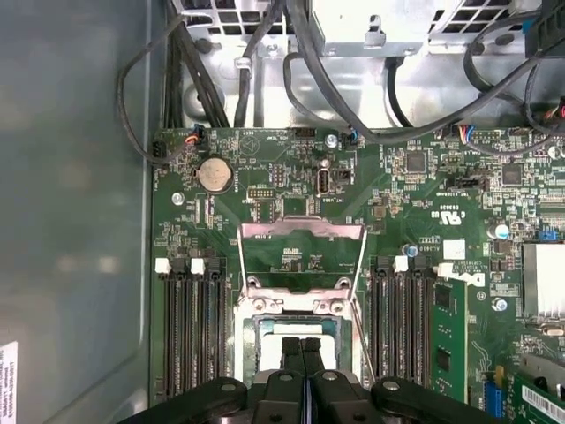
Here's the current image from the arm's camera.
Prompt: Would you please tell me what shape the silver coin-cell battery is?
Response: The battery is round, like a flat disc.

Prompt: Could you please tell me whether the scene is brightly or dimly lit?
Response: The scene is brightly lit, so the parts are easy to see.

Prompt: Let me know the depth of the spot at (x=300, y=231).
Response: 20.9cm

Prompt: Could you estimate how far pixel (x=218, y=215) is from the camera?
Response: 21.6cm

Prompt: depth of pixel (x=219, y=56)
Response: 23.8cm

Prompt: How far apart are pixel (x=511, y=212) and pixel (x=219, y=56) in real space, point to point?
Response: 21.3cm

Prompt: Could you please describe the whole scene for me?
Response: The photo looks down into a metal computer chassis holding a circuit board with a processor socket, memory slots and many small components. Several dark cables run across the top, and a bare metal panel fills the left side. A black gripper reaches in from the bottom edge near the socket.

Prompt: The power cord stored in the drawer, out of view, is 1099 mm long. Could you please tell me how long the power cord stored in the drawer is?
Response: The power cord stored in the drawer is 1099 mm long.

